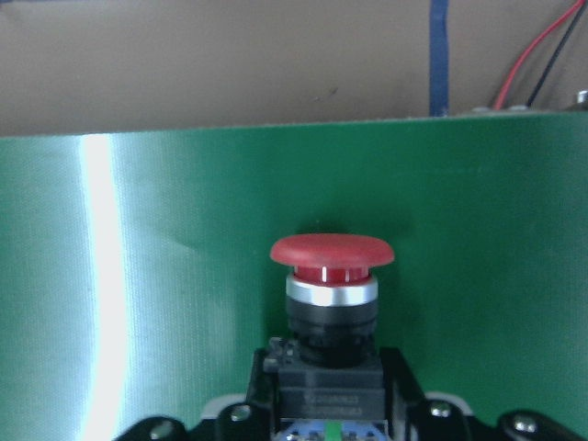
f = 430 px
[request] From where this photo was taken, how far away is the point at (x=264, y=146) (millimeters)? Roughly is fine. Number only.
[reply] 160
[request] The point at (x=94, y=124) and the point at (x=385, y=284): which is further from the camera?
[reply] point at (x=94, y=124)
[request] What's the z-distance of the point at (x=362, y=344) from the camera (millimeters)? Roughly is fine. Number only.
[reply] 138
